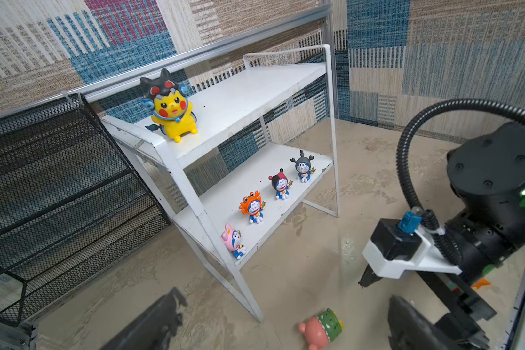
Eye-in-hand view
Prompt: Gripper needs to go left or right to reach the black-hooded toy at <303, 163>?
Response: right

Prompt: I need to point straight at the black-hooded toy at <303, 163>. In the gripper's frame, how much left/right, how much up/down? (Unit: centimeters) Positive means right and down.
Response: (4.1, 5.5)

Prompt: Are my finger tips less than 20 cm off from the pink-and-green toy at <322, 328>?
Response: no

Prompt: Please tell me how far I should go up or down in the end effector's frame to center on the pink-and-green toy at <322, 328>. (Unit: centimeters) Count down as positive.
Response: 25.6

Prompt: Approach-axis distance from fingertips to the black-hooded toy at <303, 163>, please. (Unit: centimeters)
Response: 30.8

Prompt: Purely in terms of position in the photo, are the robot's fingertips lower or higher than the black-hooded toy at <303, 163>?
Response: lower

